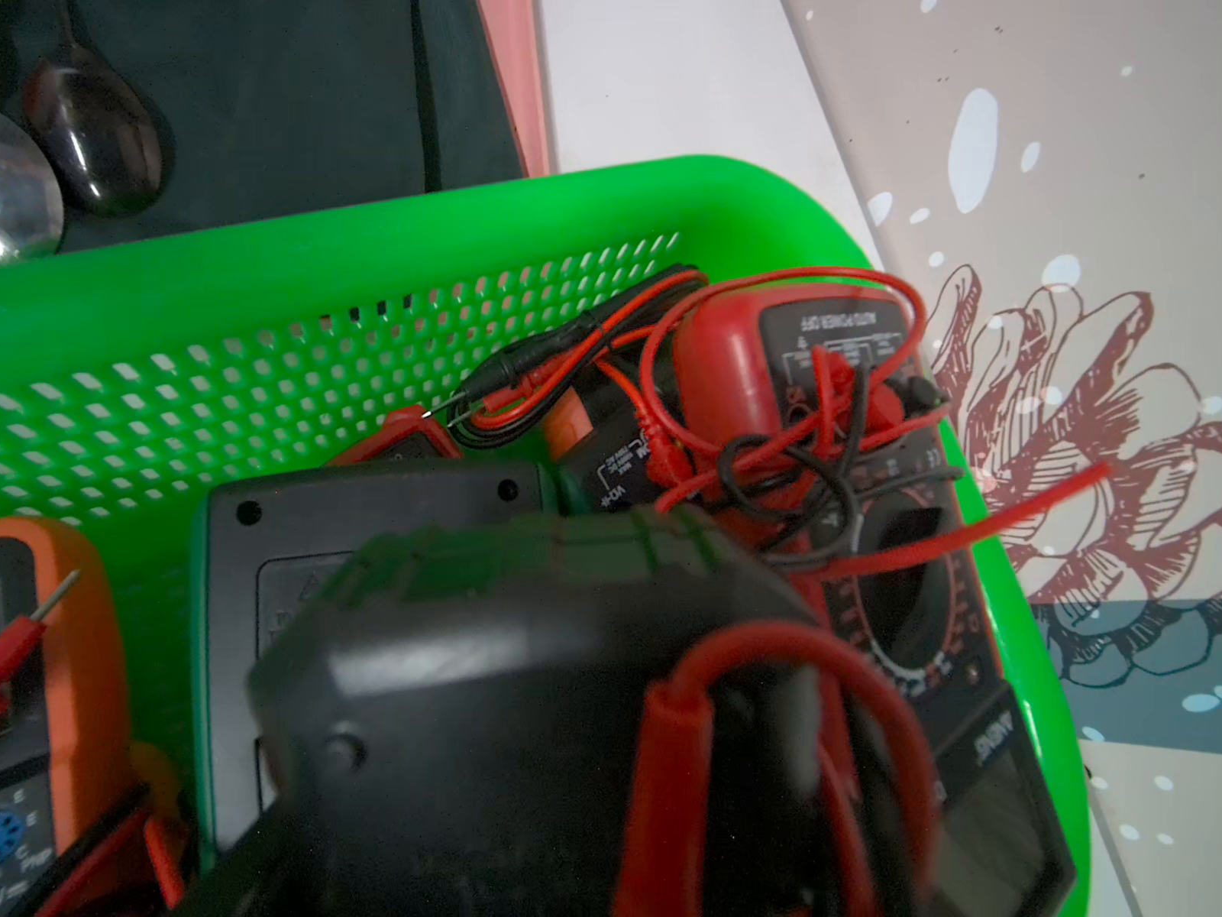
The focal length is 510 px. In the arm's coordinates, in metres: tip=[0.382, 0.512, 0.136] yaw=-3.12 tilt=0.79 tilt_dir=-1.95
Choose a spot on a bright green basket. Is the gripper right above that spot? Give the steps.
Bright green basket: at (75, 387)
Spot straight below the gripper: (452, 665)
Gap right in the picture ≈ -0.099 m
Gap up in the picture ≈ 0.065 m
Picture right, in the arm's axes = (cos(yaw), sin(yaw)) = (cos(-3.12), sin(-3.12)) = (-1.000, -0.022)
Picture up, in the arm's axes = (-sin(yaw), cos(yaw)) = (0.022, -1.000)
Move = gap right · picture right + gap up · picture up = -0.099 · (-1.000, -0.022) + 0.065 · (0.022, -1.000) = (0.100, -0.063) m
Target = tip + move = (0.382, 0.512) + (0.100, -0.063) = (0.482, 0.449) m
Distance to move = √(0.100² + (-0.063)²) = 0.118 m
Lined up (within 0.02 m)? 0.118 ≥ 0.02, so no
